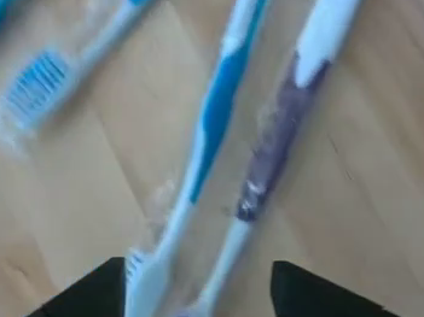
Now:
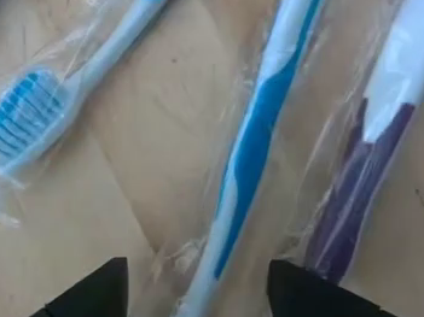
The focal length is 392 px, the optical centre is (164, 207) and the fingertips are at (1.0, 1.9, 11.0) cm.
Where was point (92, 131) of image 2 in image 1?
[90, 103]
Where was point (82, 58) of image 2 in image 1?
[81, 44]
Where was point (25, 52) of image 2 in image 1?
[43, 41]
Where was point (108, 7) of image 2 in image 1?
[101, 9]
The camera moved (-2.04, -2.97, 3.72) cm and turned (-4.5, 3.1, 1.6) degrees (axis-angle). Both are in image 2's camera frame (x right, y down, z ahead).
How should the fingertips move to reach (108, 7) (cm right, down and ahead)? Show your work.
In image 1: (101, 9)
Lens distortion: small
With the camera's turn undone = (101, 9) rotated by (4.5, -3.1, -1.6) degrees = (69, -32)
Shift in x = 69 - 108 = -39 px
Pixels from centre = 69 - 164 = -95 px
Depth = (focal length * move right - pixels from centre * move ahead) / shift = (392 * (-2.04) - (-95) * 3.72) / (-39) = (-799.68 - (-353.4)) / (-39) = -446.28 / (-39) = 11.4 cm
Right of the camera = (x - centre x) * depth / focal length = (108 - 164) * 11.4 / 392 = -1.6 cm
Down from the camera = (y - centre y) * depth / focal length = (7 - 207) * 11.4 / 392 = -5.8 cm
From the fingertips = (right, down, depth) - fingertips = (-1.6, -5.8, 11.4) - (1.0, 1.9, 11.0) = (-2.6, -7.7, 0.4) cm
Is that point where the fingertips would close? no
